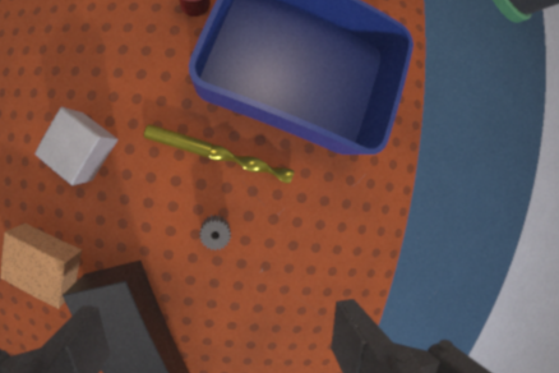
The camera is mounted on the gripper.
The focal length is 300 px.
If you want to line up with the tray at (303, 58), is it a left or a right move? Right.
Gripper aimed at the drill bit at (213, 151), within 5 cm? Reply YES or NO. NO.
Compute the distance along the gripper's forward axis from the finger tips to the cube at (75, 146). About 8.8 cm.
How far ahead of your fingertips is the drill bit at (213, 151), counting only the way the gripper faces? About 12.4 cm.
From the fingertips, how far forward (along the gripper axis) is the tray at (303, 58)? About 13.4 cm.
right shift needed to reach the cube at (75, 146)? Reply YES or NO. NO.
